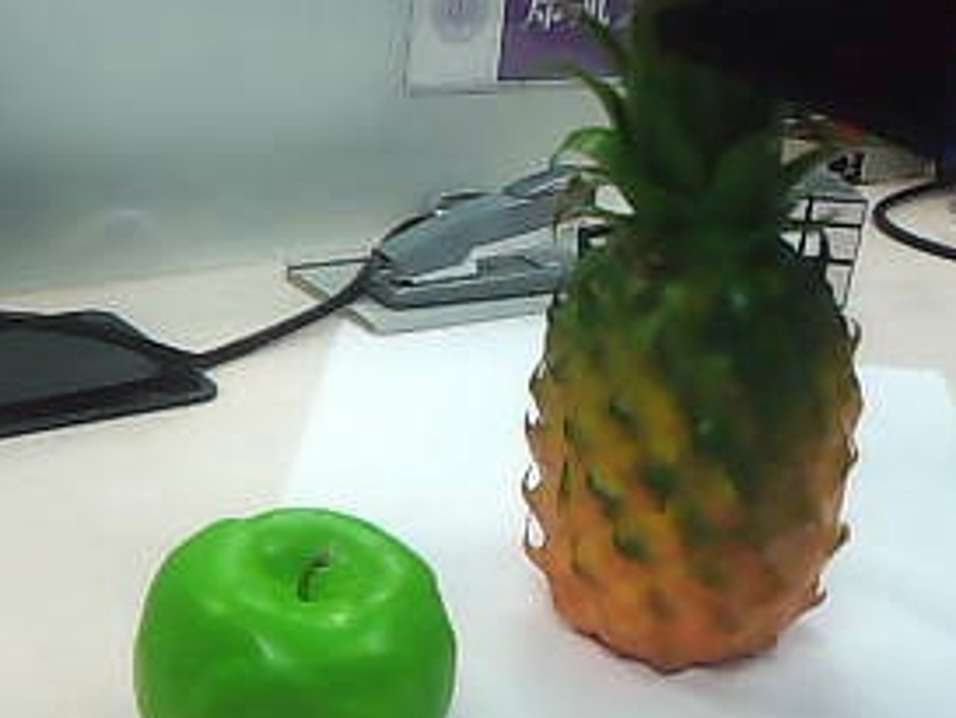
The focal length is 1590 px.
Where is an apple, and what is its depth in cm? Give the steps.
Pixel: (295, 667)
Opposite edges: (134, 675), (453, 675)
Apparent size = 453 - 134 = 319 px
Physical size ≈ 7.6 cm
Distance from the camera = focal length · physical size / apparent size = 1590 · 7.6 / 319 = 37.9 cm
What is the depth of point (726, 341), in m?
0.430
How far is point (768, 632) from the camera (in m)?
0.482
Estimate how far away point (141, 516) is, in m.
0.550
